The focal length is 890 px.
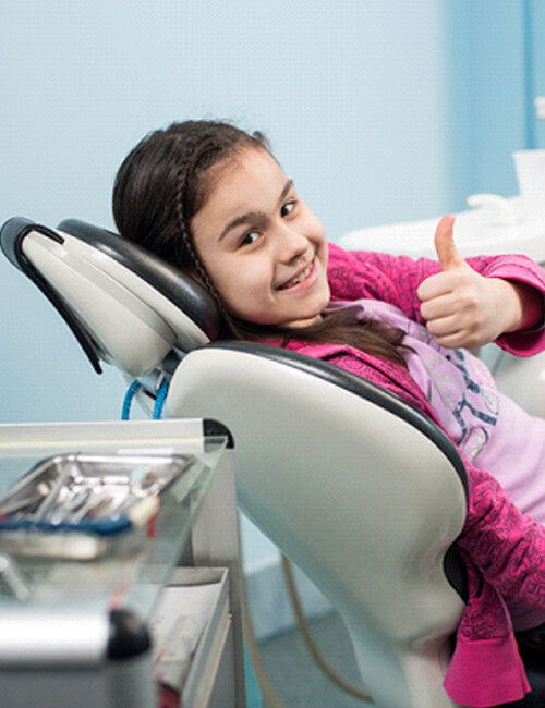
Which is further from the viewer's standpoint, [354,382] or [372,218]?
[372,218]

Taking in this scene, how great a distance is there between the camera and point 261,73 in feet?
6.15

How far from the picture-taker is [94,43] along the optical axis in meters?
1.57

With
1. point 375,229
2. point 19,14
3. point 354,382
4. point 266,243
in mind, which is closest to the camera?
point 354,382

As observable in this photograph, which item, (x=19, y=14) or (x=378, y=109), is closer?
(x=19, y=14)

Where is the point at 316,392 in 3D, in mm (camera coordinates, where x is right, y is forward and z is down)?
(39, 790, 34)

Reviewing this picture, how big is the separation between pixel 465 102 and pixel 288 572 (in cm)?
143

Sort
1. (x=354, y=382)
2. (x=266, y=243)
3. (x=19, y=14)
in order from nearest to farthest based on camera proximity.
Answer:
(x=354, y=382)
(x=266, y=243)
(x=19, y=14)

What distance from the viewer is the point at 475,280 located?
1043 mm

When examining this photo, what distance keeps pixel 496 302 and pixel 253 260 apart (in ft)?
0.98

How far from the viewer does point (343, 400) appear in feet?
2.59

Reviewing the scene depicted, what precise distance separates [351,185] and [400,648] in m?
1.36

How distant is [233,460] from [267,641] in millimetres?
1352

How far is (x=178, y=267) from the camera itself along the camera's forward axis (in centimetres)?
105

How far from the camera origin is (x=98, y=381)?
167 centimetres

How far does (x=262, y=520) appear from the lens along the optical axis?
101cm

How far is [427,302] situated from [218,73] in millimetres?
959

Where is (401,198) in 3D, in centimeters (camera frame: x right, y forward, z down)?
(33, 229, -40)

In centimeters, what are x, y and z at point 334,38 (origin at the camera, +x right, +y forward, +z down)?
(14, 204, -72)

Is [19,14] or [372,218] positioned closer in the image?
[19,14]

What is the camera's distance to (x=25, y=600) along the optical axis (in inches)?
20.4

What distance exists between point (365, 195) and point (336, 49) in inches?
13.6

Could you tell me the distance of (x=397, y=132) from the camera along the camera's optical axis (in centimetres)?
226
